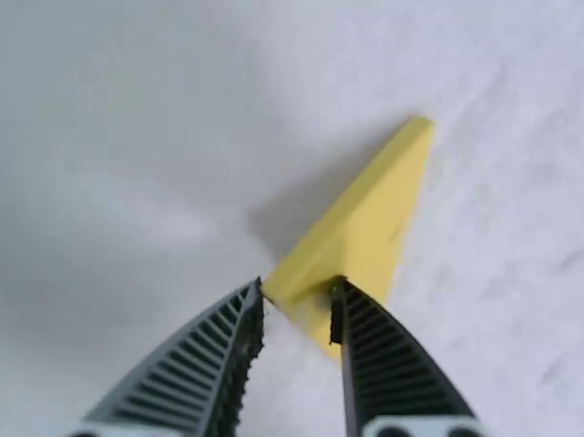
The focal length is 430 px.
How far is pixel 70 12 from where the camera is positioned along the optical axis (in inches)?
4.54

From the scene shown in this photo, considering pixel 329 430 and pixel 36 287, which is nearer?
pixel 36 287

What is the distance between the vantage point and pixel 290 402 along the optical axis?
0.165 m

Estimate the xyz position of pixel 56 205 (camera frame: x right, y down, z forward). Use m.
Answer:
(-0.074, -0.004, 0.136)

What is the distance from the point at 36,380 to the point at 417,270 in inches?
5.73

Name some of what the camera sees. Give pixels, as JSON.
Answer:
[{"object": "yellow triangle", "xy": [367, 221]}]

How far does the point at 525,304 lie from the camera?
14.7 centimetres

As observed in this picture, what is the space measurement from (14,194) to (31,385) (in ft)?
0.252

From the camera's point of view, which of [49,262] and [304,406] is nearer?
[49,262]

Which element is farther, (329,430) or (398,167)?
(329,430)

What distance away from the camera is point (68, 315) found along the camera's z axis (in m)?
0.151

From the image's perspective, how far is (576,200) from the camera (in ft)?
0.434

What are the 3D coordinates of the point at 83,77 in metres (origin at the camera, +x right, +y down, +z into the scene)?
(-0.059, -0.040, 0.122)

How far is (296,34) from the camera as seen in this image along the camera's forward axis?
0.116m

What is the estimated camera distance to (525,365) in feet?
0.516

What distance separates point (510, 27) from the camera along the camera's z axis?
0.115 m

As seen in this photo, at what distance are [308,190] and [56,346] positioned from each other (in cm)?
10.8

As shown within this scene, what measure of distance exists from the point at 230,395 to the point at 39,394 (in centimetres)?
11.4
